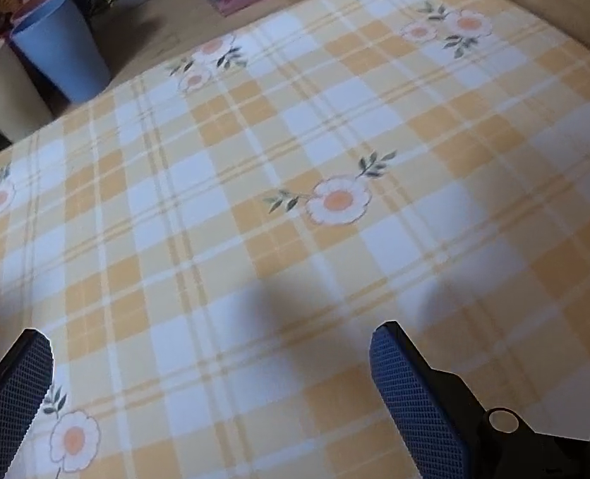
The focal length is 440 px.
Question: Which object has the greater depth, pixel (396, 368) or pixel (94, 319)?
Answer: Pixel (94, 319) lies farther out.

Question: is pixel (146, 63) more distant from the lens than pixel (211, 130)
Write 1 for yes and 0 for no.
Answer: 1

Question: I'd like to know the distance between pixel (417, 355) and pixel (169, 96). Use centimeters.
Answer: 27.4 centimetres or so.

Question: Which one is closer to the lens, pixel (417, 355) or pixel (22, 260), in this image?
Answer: That's pixel (417, 355).

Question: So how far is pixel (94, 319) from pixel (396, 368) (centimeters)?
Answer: My estimate is 16.3 centimetres.

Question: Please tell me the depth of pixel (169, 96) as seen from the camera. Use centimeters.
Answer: It's 30.4 centimetres away.

